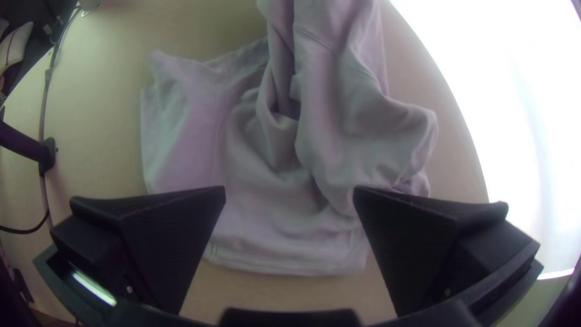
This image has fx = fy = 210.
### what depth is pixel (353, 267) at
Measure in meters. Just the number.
0.201

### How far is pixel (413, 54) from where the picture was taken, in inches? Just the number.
13.6

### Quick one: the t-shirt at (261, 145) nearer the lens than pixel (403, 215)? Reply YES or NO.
NO.

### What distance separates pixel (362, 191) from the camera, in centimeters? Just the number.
9.6

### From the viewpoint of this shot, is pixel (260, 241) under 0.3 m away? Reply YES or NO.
YES.

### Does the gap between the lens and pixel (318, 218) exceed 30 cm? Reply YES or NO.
NO.

